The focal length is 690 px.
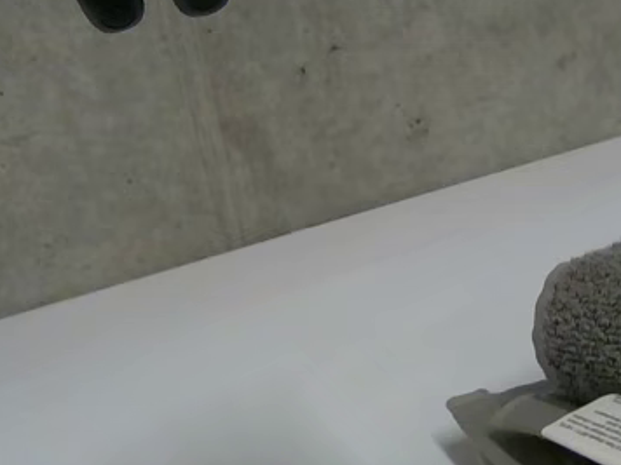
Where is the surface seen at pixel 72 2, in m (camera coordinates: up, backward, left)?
(0.192, -0.590, 0.196)

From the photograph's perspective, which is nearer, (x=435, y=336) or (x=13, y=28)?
(x=435, y=336)

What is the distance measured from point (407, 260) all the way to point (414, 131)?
0.702ft

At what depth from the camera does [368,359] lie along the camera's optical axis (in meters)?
0.397

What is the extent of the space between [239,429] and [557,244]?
0.288 meters

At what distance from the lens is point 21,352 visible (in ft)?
1.733

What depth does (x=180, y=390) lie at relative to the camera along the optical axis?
1.351 ft

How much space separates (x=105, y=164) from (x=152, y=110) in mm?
62

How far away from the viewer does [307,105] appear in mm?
672

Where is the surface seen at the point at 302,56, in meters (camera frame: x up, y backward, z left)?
(0.170, -0.661, 0.007)

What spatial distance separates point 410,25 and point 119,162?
12.42 inches

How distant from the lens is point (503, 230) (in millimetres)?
567

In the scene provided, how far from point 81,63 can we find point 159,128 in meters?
0.082

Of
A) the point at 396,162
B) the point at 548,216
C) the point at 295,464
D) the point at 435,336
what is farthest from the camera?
the point at 396,162

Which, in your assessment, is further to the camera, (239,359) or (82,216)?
(82,216)

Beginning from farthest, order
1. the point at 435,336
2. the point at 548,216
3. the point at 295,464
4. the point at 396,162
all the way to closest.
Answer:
the point at 396,162 > the point at 548,216 > the point at 435,336 > the point at 295,464

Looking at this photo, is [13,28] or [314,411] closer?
[314,411]

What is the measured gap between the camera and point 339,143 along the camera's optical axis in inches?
27.15

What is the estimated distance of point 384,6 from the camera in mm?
678

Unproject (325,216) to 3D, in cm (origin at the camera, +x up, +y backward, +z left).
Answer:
(1.6, -69.8, -1.6)

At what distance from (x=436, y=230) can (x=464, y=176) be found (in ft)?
0.544

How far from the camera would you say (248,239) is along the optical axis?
0.676m

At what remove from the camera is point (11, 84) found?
588 mm
